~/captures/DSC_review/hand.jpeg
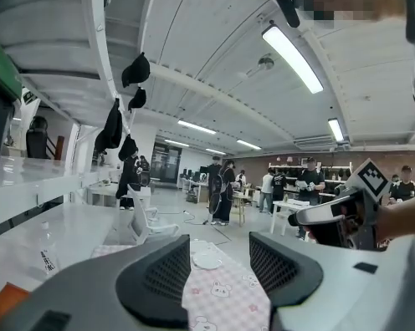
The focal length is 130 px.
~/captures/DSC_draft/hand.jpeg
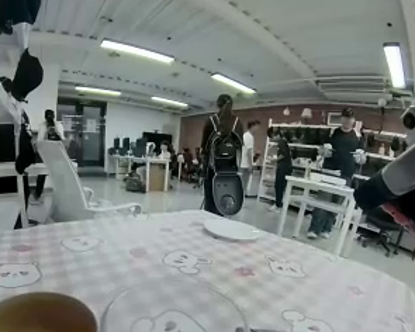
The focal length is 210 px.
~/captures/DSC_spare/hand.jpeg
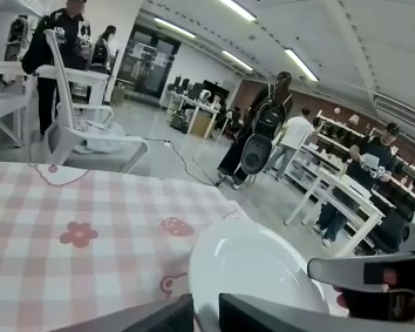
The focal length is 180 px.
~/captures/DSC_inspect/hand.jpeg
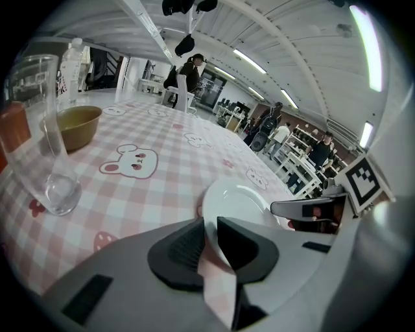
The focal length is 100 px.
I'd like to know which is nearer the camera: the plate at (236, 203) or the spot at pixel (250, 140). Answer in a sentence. Comparing the plate at (236, 203) with the spot at pixel (250, 140), the nearer to the camera is the plate at (236, 203).
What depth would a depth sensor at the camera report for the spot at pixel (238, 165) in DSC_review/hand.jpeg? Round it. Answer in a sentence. The spot at pixel (238, 165) in DSC_review/hand.jpeg lies at roughly 5.8 m from the camera.
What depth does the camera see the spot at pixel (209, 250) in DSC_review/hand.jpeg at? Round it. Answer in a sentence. The spot at pixel (209, 250) in DSC_review/hand.jpeg has a depth from the camera of 0.7 m.
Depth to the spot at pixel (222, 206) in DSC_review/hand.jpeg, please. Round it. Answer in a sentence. Along the camera's viewing axis, the spot at pixel (222, 206) in DSC_review/hand.jpeg is 2.6 m out.
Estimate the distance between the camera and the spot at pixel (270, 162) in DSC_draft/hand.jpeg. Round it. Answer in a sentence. The camera's distance to the spot at pixel (270, 162) in DSC_draft/hand.jpeg comes out to 5.0 m.
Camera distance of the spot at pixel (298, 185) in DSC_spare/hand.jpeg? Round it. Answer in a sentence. The estimated depth of the spot at pixel (298, 185) in DSC_spare/hand.jpeg from the camera is 4.1 m.
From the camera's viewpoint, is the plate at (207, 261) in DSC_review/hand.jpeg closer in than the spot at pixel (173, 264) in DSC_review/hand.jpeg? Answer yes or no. no
